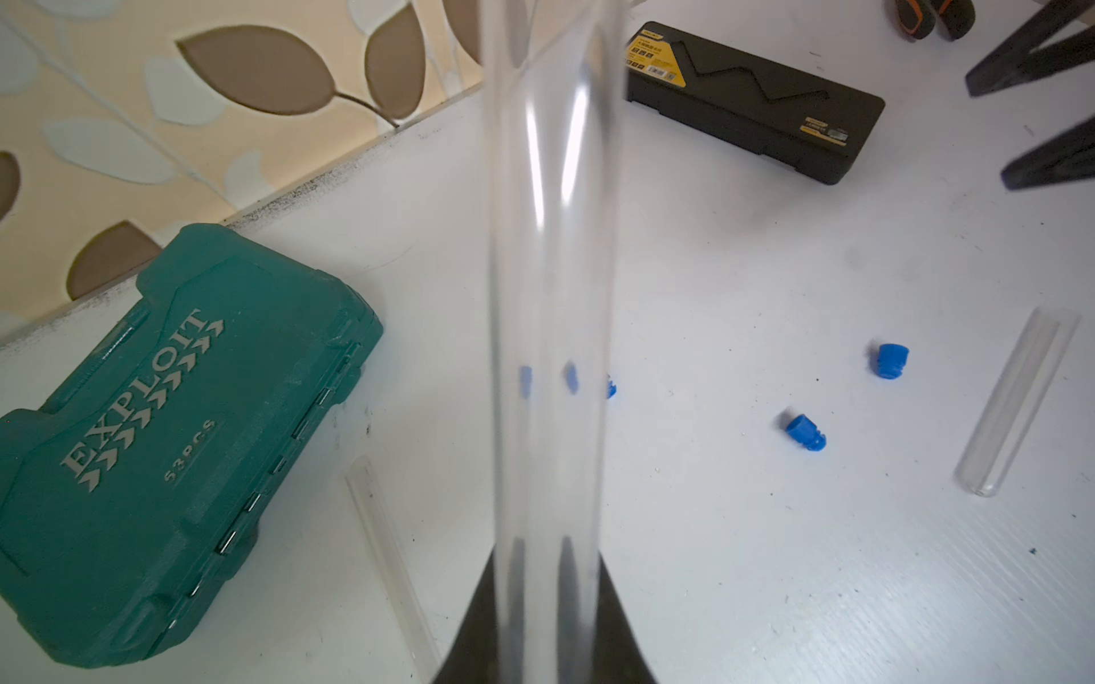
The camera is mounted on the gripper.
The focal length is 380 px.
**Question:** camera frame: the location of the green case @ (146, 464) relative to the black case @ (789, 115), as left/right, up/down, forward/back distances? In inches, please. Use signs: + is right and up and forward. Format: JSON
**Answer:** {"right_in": -18.4, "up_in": -10.3, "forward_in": -4.2}

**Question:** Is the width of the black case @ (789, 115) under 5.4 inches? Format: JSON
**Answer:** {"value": true}

